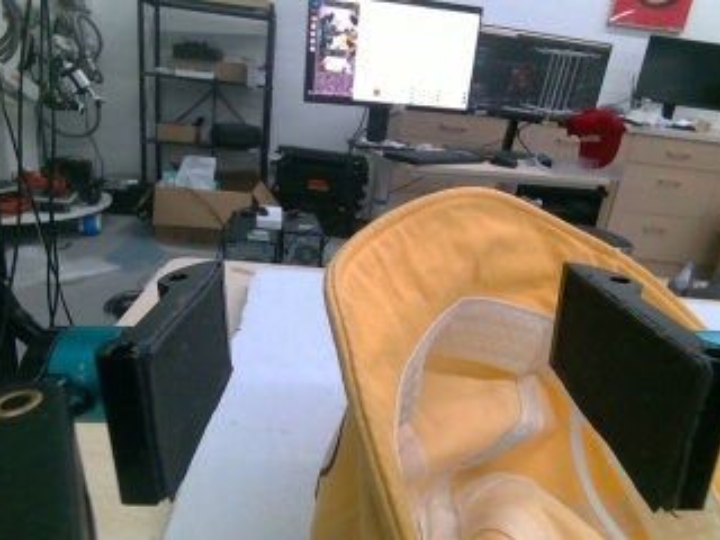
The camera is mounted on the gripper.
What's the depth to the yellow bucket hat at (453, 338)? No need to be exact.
roughly 21 cm

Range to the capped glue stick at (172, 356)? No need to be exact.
can't see any capped glue stick

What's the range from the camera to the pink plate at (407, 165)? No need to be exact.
not in the image

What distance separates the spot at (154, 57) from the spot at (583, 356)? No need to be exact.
roughly 328 cm

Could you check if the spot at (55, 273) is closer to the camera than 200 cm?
yes

